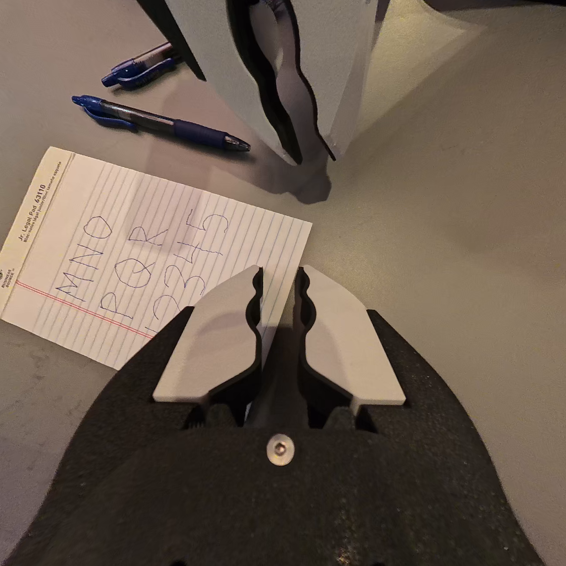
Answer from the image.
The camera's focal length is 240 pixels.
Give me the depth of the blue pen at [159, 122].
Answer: 163mm.
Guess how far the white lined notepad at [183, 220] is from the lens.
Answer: Somewhere near 161mm.
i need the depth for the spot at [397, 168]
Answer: 151mm.
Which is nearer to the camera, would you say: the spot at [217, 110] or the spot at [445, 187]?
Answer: The spot at [445, 187], I think.
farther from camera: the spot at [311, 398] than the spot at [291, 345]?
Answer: no
